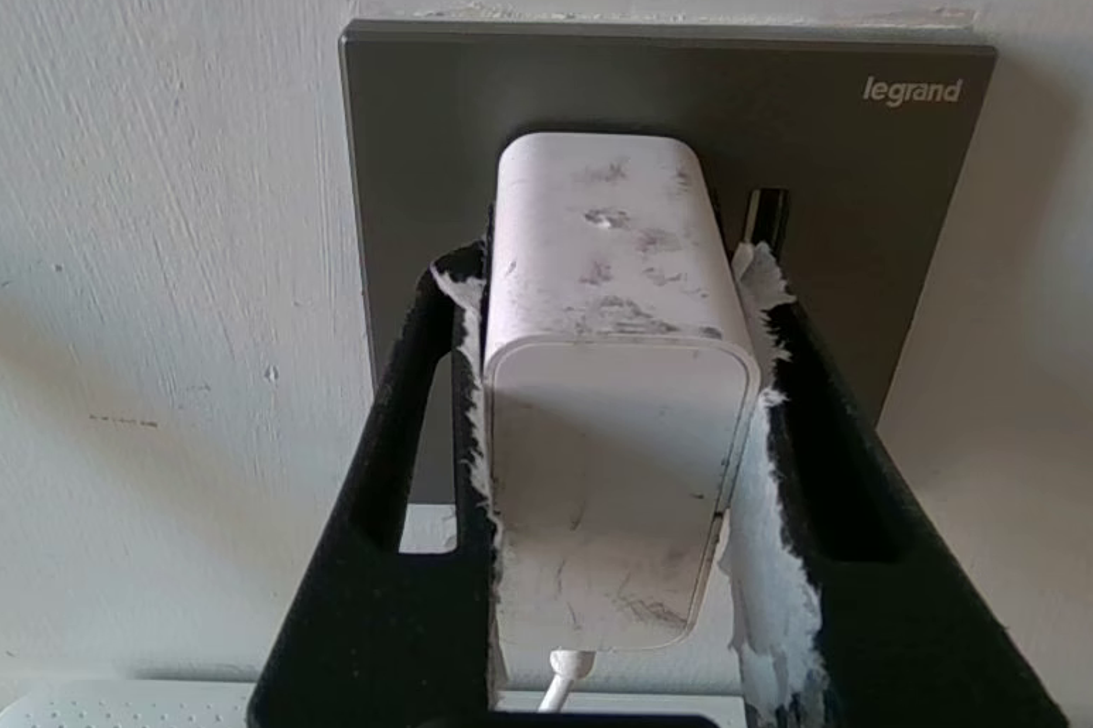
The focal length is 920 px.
[request] The socket and the adapter: which of them is farther from the lens? Tell me briefly.
[reply] The socket is more distant.
[request] Quick question, how long is the adapter? Tell me briefly.
[reply] I'd put the adapter at 7.2 cm.
[request] Width of the adapter greater than 5.9 cm?
[reply] No.
